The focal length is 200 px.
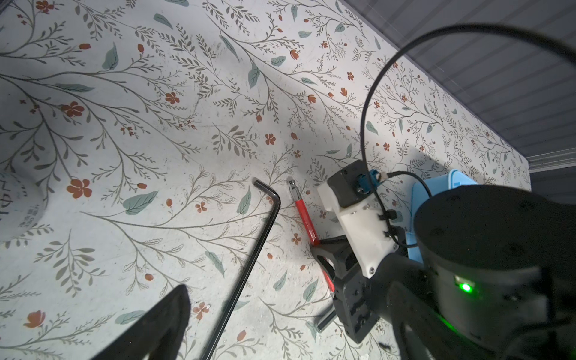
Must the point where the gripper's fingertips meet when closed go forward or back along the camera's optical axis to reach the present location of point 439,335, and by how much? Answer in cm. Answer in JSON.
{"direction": "back", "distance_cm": 2.9}

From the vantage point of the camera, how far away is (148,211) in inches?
8.44

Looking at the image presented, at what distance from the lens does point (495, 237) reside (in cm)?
9.4

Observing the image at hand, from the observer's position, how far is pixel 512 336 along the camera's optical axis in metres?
0.098

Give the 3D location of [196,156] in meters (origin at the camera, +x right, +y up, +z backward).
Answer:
(-0.110, 0.027, -0.244)

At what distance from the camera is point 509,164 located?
0.596 meters

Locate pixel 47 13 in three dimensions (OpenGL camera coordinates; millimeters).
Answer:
(-249, 161, -209)

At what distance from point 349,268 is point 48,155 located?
0.303 meters

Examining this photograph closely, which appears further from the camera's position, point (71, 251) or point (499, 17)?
point (499, 17)

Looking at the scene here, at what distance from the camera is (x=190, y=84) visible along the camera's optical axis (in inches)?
10.09

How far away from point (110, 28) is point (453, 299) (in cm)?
38.6

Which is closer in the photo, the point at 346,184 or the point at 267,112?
the point at 346,184

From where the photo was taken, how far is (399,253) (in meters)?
0.200

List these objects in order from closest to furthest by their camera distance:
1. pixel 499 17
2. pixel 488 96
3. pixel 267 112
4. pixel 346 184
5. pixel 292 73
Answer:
1. pixel 346 184
2. pixel 267 112
3. pixel 292 73
4. pixel 499 17
5. pixel 488 96

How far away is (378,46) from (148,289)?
55.1 cm

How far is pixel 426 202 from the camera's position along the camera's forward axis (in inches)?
5.06

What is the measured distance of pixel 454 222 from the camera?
11.0 centimetres

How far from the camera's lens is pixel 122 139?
216 mm

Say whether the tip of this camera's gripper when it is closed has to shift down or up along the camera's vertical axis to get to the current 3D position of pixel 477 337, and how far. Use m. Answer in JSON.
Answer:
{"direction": "down", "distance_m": 0.028}

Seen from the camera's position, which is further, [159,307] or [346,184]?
[346,184]

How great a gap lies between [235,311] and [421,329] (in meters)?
0.213

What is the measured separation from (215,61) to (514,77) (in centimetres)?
68.4

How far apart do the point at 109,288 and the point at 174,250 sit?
0.194 feet

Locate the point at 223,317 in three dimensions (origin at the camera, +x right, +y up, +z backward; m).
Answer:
(-0.070, -0.140, -0.220)

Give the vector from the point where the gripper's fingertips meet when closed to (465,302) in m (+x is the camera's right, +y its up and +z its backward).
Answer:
(0.090, -0.007, -0.007)

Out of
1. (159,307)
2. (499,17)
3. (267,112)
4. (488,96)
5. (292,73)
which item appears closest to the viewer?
(159,307)

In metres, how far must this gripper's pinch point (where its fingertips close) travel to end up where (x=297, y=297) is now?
0.194
